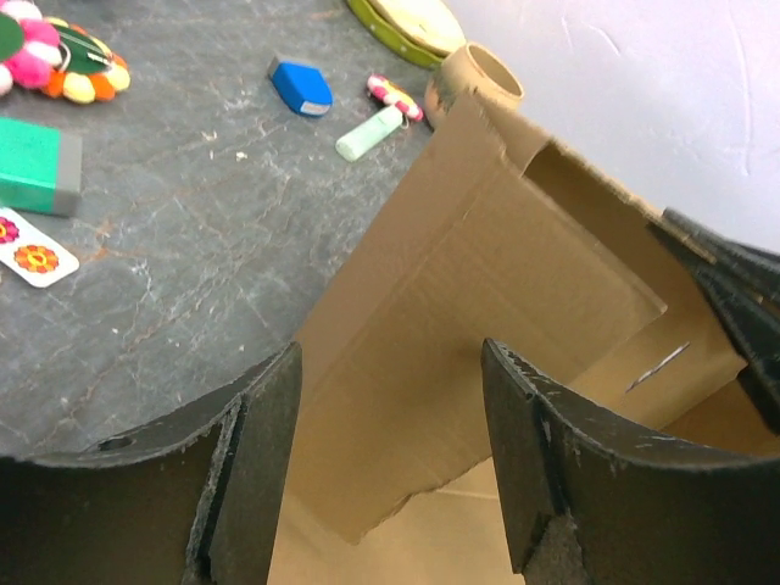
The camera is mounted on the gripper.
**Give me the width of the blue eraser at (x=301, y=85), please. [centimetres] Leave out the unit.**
6.1

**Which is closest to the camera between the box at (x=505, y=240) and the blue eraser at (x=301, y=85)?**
box

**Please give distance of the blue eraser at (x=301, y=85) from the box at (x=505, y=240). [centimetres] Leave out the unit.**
32.6

